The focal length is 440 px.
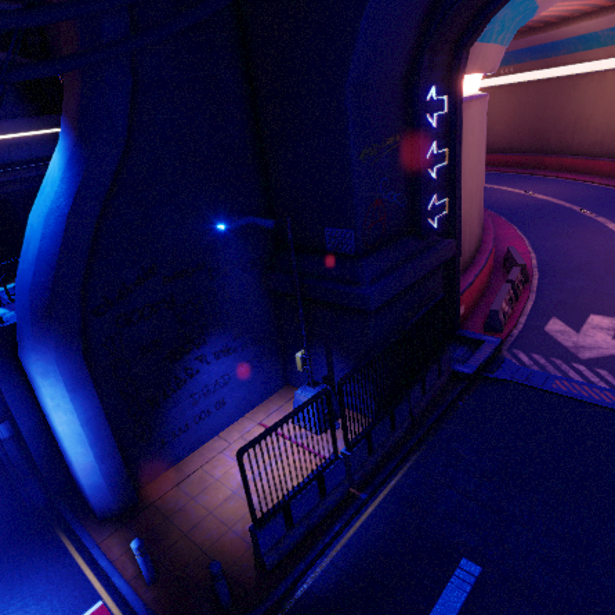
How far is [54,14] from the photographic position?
16.0 ft

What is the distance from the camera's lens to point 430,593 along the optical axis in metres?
8.02

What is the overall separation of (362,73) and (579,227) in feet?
70.4

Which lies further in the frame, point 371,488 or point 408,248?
point 408,248

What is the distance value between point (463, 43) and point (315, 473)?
452 inches

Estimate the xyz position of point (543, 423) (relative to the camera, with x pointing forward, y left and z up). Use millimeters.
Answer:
(11618, -6071, -2997)

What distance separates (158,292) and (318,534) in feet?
20.9

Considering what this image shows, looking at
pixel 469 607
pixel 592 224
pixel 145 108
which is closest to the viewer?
pixel 469 607

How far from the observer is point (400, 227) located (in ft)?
39.6

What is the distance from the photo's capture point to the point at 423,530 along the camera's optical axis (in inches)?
362

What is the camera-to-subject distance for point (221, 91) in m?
10.6

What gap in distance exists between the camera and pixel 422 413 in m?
12.2

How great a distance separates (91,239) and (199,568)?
6879 mm

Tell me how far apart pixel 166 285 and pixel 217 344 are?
91.5 inches

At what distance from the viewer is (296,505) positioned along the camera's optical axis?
8826 mm

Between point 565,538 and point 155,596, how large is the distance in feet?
26.1

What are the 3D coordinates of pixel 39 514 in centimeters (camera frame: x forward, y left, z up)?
(1076, 668, -515)

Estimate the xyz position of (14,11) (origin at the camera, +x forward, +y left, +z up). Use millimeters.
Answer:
(4607, 3125, 3147)

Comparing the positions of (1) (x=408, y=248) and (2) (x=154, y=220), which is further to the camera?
(1) (x=408, y=248)

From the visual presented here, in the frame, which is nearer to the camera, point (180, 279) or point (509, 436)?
point (180, 279)

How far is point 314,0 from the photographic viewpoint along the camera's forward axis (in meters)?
9.11

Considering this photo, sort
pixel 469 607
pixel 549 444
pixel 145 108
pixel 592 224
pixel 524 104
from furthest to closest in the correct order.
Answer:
1. pixel 524 104
2. pixel 592 224
3. pixel 549 444
4. pixel 145 108
5. pixel 469 607

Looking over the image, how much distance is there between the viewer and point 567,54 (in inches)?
1438
